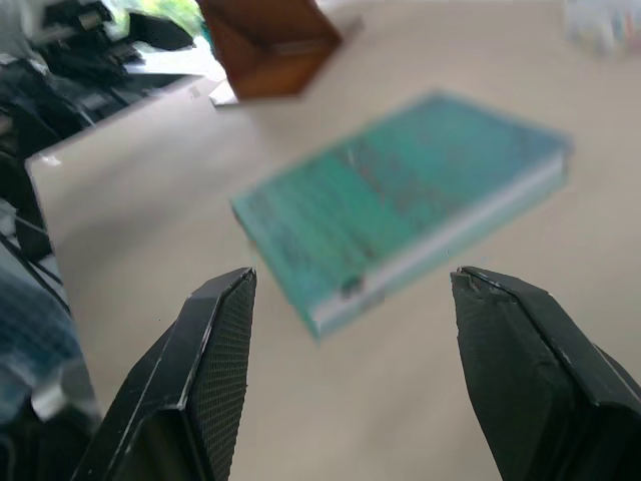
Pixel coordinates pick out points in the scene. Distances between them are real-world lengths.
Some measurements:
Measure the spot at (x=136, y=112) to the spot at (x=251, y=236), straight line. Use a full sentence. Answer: Going straight from the spot at (x=136, y=112) to the spot at (x=251, y=236) covers 54.8 cm.
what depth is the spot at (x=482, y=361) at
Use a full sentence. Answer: From the viewpoint of this photo, the spot at (x=482, y=361) is 8.3 cm away.
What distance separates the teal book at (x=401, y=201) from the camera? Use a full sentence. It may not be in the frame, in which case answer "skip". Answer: The teal book at (x=401, y=201) lies at roughly 30.9 cm from the camera.
